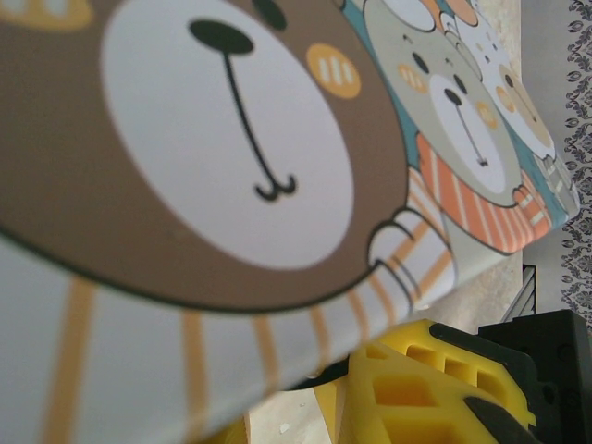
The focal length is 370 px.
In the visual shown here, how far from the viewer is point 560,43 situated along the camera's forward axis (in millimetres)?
471

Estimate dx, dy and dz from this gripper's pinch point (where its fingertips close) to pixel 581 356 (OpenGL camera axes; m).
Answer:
(0.106, -0.014, -0.039)

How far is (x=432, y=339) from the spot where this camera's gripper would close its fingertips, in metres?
0.055

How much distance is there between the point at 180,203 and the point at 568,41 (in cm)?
60.8

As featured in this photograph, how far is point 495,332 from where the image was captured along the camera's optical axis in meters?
0.164

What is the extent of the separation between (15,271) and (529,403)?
5.73 inches

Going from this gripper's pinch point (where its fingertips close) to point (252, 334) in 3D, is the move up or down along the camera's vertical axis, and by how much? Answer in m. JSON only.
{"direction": "up", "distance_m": 0.020}

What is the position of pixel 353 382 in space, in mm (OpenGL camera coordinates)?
(12, -30, -68)

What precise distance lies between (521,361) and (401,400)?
7.9cm

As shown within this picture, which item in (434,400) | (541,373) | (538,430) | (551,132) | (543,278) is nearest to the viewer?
(434,400)

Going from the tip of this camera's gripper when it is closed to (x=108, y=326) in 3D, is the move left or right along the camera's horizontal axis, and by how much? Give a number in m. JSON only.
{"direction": "left", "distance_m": 0.020}

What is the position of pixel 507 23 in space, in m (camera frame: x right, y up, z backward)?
(0.246, 0.228, -0.407)

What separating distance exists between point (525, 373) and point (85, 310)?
5.47 inches

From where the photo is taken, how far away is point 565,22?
0.461 m

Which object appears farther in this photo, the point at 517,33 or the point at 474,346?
the point at 517,33

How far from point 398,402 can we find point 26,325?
2.59 inches

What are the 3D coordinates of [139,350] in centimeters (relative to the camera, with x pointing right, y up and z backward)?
(-1.7, -1.4, -4.0)

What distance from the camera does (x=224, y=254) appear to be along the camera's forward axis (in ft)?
0.154

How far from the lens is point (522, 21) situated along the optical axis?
485 millimetres

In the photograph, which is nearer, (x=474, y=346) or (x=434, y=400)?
(x=434, y=400)

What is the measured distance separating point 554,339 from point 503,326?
0.023 meters

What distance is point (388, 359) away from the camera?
0.078 meters

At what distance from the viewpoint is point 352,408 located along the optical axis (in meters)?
0.060

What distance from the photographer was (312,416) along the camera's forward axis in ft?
0.714

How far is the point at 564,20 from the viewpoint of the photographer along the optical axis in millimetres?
461

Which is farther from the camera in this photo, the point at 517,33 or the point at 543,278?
the point at 543,278

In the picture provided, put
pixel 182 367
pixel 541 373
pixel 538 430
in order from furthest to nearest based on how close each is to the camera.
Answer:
pixel 541 373 → pixel 538 430 → pixel 182 367
